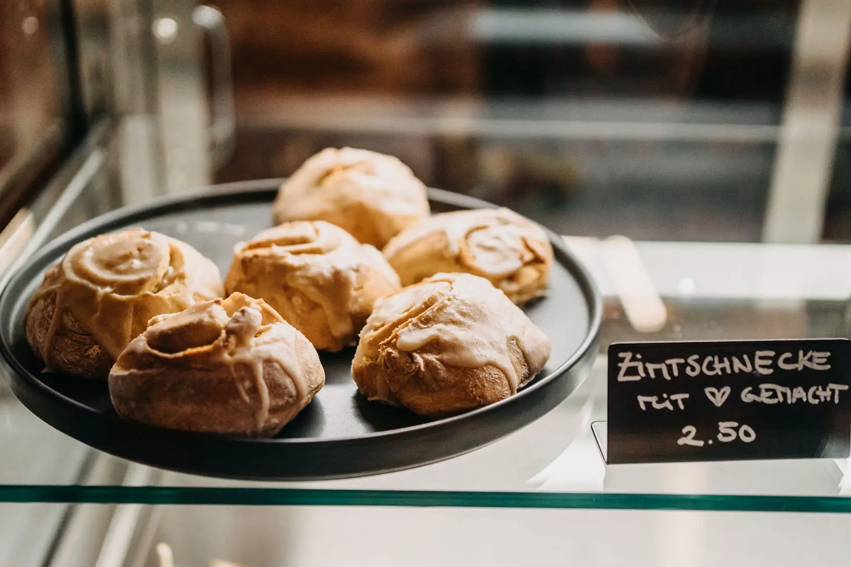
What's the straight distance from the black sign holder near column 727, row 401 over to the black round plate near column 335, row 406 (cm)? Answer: 17.6 cm
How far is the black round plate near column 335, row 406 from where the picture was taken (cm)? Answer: 66.7 cm
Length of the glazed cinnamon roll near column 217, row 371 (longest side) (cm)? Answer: 9.2 cm
